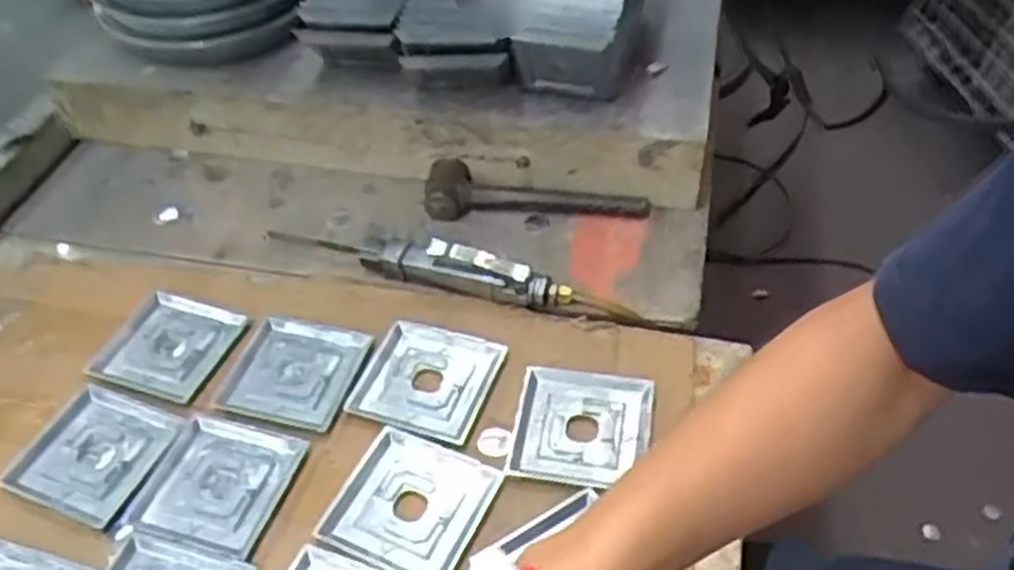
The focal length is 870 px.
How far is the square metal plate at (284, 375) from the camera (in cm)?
64.4
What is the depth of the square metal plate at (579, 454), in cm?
59.9
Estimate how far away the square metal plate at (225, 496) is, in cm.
58.1
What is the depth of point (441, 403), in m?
0.627
